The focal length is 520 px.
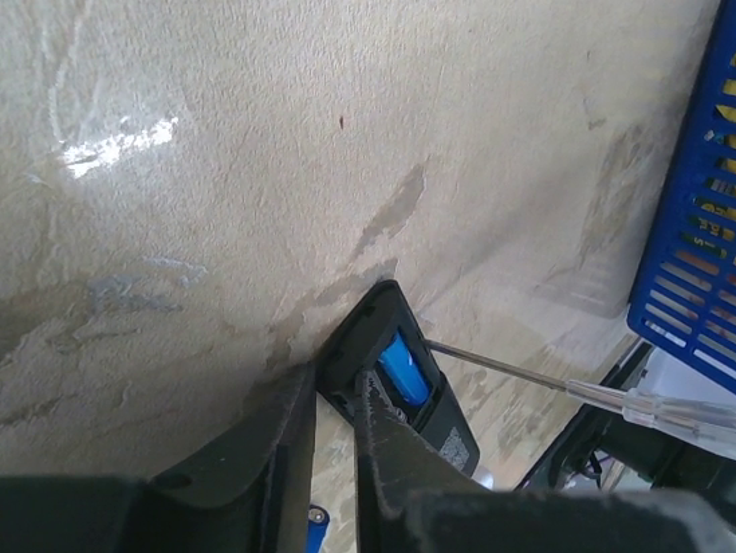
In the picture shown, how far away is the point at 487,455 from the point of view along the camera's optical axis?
0.326 m

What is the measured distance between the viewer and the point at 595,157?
0.248 meters

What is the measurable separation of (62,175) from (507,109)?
13.6 centimetres

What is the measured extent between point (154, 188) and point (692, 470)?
516 millimetres

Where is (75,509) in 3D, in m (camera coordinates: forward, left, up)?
(0.032, 0.018, -0.014)

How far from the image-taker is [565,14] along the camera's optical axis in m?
0.174

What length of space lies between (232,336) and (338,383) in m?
0.037

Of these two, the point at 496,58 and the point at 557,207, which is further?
the point at 557,207

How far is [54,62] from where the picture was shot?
0.076 m

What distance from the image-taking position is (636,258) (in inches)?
15.46

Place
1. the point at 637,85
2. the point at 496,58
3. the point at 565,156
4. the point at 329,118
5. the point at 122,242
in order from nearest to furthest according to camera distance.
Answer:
the point at 122,242
the point at 329,118
the point at 496,58
the point at 565,156
the point at 637,85

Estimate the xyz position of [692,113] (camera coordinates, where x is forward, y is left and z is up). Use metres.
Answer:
(0.314, -0.194, 0.097)

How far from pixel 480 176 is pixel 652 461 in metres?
0.430

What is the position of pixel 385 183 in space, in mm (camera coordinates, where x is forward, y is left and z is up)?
(142, -5, 25)

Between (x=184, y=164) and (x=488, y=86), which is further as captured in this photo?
(x=488, y=86)

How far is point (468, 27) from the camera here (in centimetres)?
14.1

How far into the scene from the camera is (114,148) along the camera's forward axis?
8.7 centimetres

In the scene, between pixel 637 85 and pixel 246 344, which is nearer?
pixel 246 344

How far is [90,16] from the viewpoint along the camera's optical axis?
77 mm

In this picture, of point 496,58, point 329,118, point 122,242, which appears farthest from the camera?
point 496,58

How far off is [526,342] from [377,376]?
0.156m

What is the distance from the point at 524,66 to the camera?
17.0 centimetres

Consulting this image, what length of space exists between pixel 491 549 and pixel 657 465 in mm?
541
